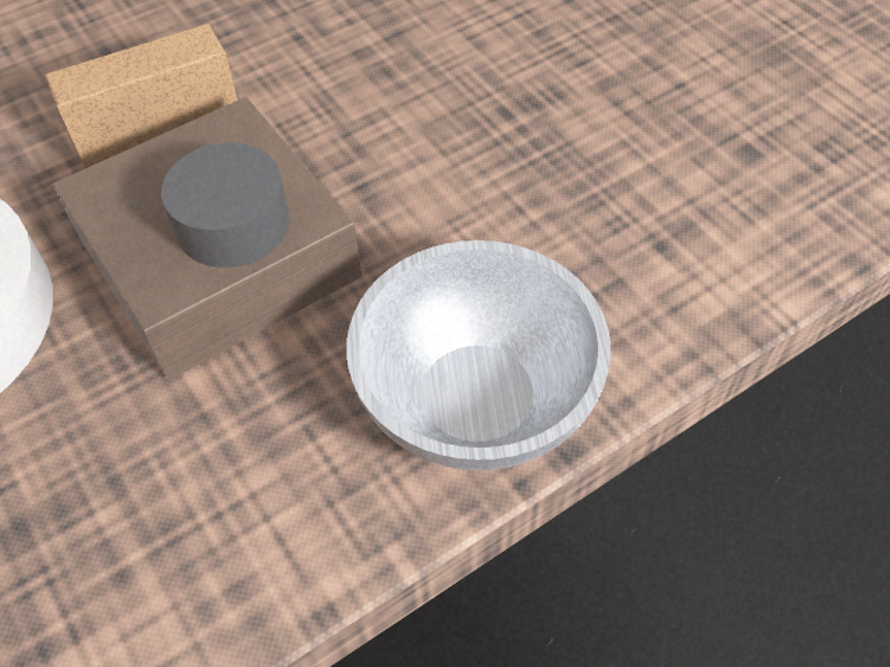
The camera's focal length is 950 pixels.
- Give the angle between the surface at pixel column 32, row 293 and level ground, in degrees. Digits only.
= 90
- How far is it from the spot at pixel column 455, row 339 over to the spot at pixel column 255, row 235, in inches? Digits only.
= 3
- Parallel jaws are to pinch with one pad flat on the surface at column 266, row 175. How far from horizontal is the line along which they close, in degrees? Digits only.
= 90
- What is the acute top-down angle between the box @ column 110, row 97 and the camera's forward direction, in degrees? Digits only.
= 65
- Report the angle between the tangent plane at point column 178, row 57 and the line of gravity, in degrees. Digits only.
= 89
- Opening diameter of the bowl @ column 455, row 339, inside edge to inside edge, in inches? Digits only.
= 3
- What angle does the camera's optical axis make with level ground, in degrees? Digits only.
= 55
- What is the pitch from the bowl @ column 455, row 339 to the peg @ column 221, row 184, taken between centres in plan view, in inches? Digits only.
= 4
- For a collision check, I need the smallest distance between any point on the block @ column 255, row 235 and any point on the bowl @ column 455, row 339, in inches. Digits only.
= 1
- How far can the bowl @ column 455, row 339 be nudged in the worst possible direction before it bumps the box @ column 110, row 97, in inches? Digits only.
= 5
